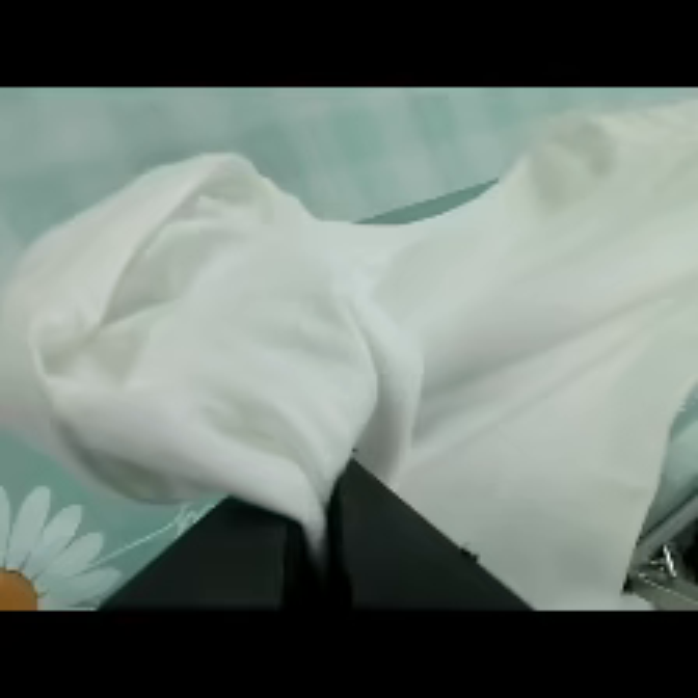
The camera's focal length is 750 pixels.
[request] Which one is more in the foreground, the surface at <104, 525> or the surface at <144, 160>?
[reply] the surface at <104, 525>
[request] How far into the scene is the surface at <263, 107>, counting from the camera, in cm?
[reply] 51 cm
[request] How much distance lies between the surface at <263, 107> and the surface at <66, 503>, point to point, in cm?
[reply] 29 cm
[request] Which one's nearer, the surface at <359, 132> or the surface at <66, 503>?
[reply] the surface at <66, 503>
[request] Which has the larger distance to the camera, the surface at <113, 534> or the surface at <475, 172>?
[reply] the surface at <475, 172>
[request] Can you estimate how far the surface at <144, 160> is from the surface at <475, 172>, in cm?
[reply] 27 cm
